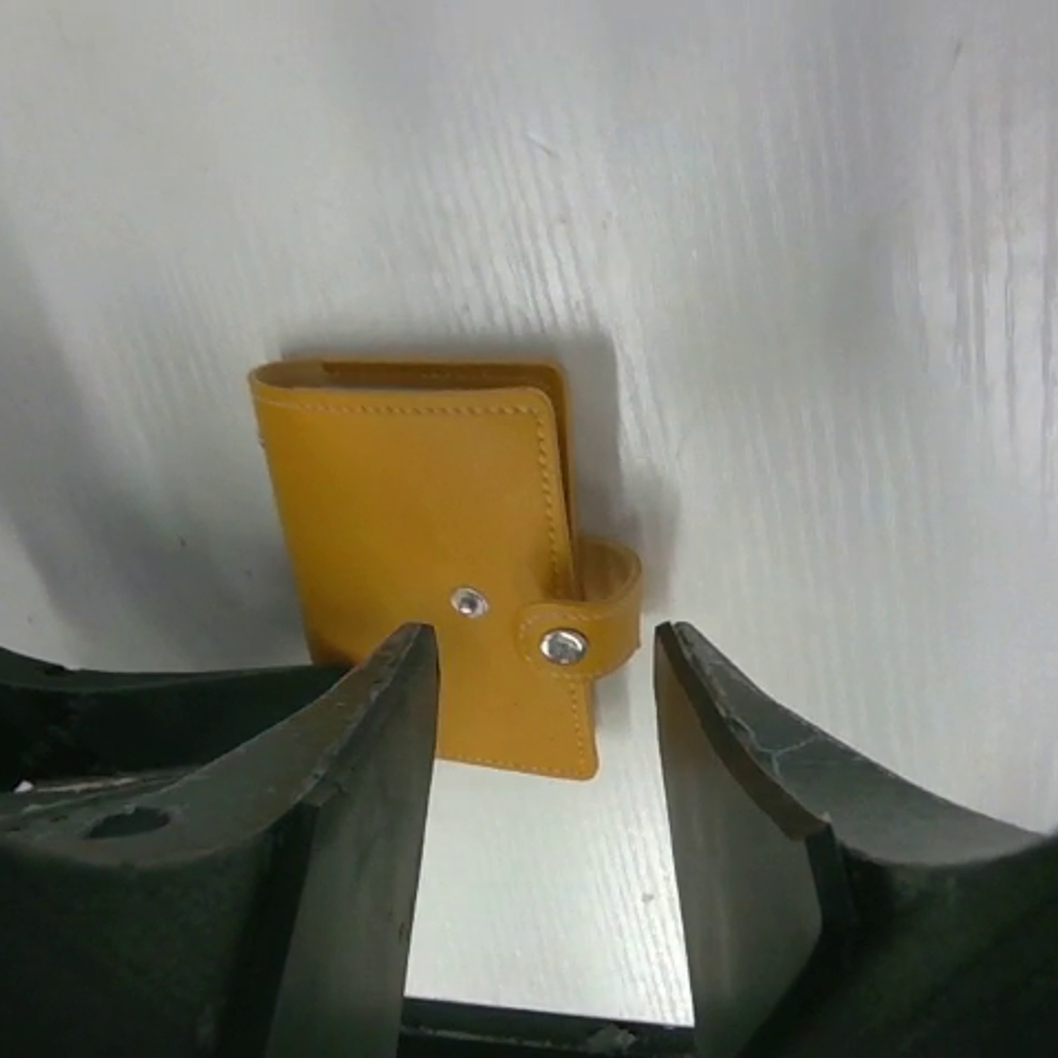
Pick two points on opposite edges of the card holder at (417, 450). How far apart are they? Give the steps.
Real size: about 10.3 cm
Edges: (418, 361), (512, 767)
Size in pixels = sqrt((512 - 418)^2 + (767 - 361)^2) = 417 px
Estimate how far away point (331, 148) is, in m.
0.200
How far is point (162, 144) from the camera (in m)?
0.211
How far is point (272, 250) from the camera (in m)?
0.214
